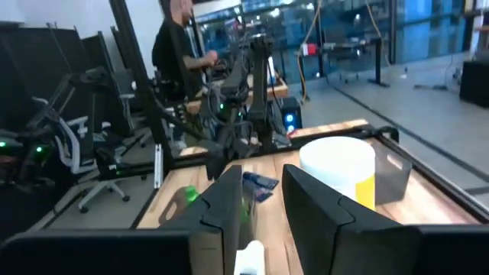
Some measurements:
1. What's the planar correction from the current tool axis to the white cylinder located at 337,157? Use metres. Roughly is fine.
right 0.12 metres; down 0.10 metres
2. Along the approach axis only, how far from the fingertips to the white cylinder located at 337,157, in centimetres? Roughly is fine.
22 centimetres
